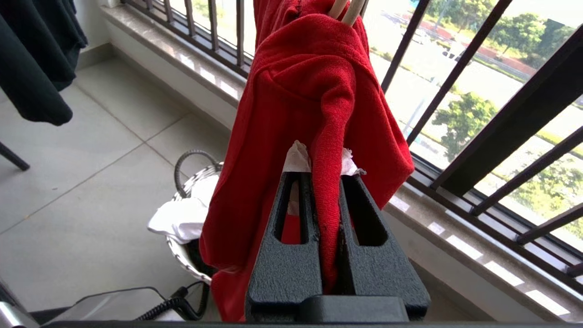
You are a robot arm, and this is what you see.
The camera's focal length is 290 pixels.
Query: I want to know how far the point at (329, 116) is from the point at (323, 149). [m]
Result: approx. 0.015 m
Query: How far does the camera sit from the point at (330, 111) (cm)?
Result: approx. 11.9 cm
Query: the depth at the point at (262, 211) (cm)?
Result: approx. 16.1 cm
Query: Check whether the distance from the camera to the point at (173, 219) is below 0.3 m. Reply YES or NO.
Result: NO
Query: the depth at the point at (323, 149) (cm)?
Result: approx. 11.2 cm
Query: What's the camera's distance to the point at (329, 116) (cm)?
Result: approx. 11.8 cm
